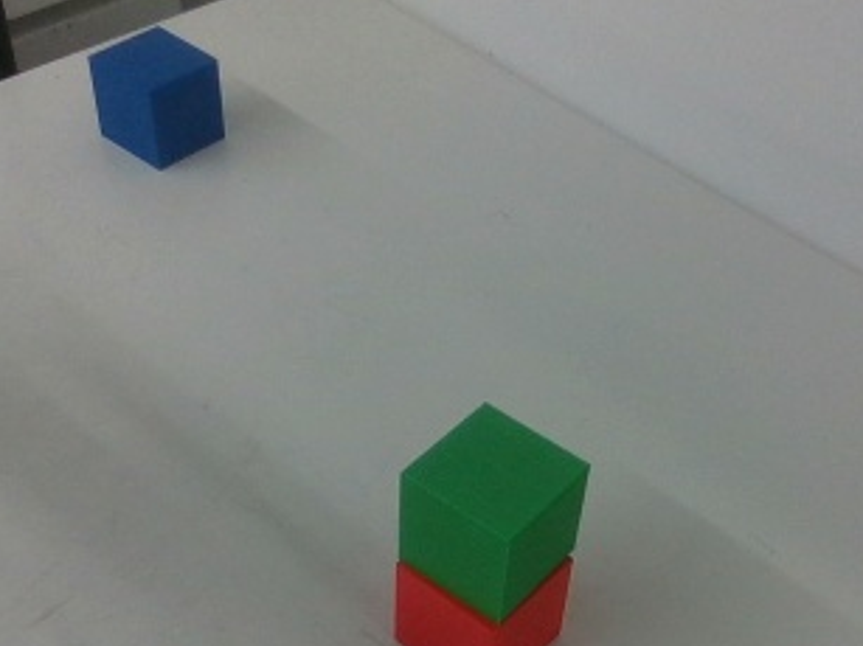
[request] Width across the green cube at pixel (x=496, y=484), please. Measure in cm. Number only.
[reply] 6.8
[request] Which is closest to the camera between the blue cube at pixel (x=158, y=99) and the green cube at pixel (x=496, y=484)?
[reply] green cube
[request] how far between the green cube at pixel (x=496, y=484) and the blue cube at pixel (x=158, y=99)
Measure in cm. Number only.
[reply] 37.8
